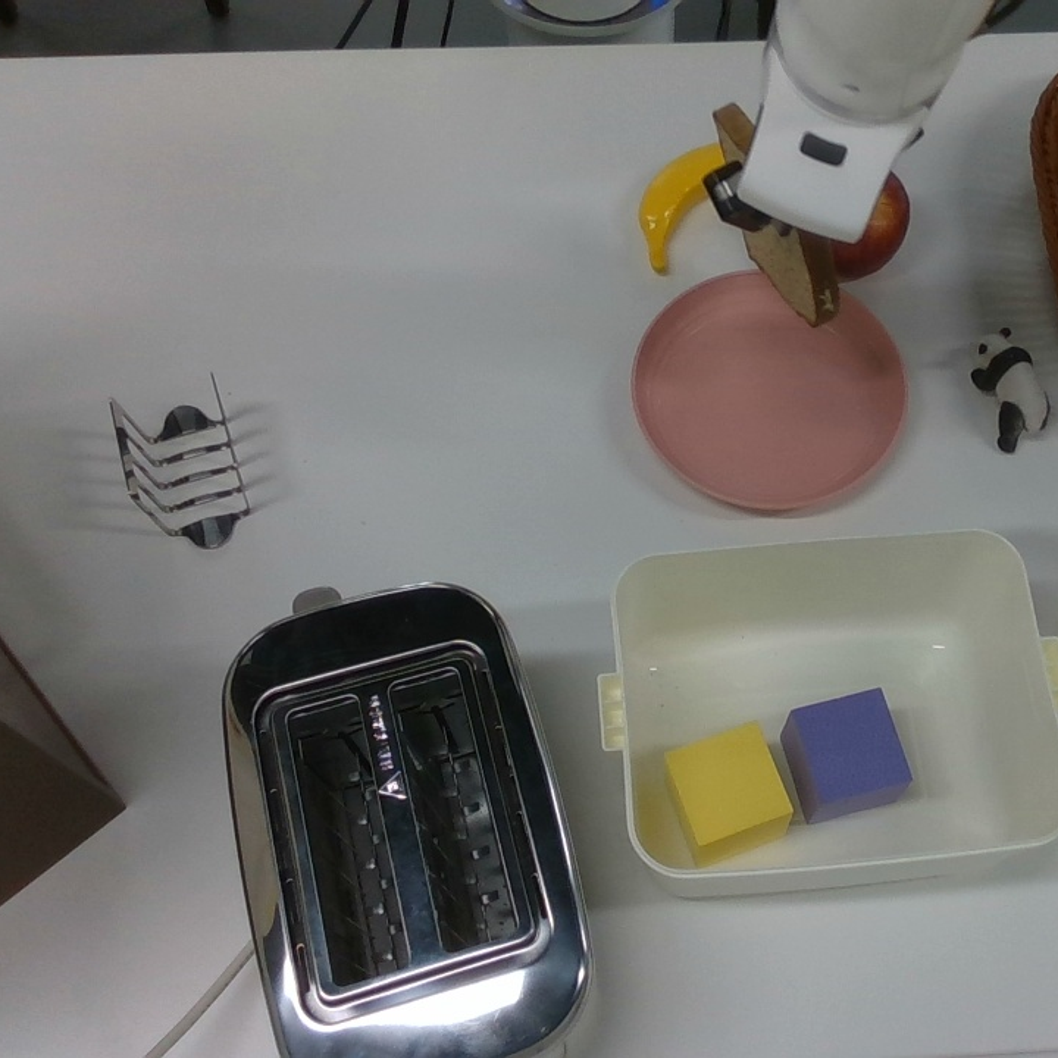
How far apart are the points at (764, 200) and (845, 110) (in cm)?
5.4
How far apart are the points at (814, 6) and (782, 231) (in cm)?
27.0
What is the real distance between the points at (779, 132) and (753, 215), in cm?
14.3
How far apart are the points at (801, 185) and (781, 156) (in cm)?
1.7
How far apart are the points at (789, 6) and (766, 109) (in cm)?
4.6
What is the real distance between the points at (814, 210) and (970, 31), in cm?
10.6
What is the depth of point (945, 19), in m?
0.522
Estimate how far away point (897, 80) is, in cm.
57.3
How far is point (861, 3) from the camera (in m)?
0.519
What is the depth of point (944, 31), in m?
0.530
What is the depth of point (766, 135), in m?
0.609
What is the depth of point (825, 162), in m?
0.609
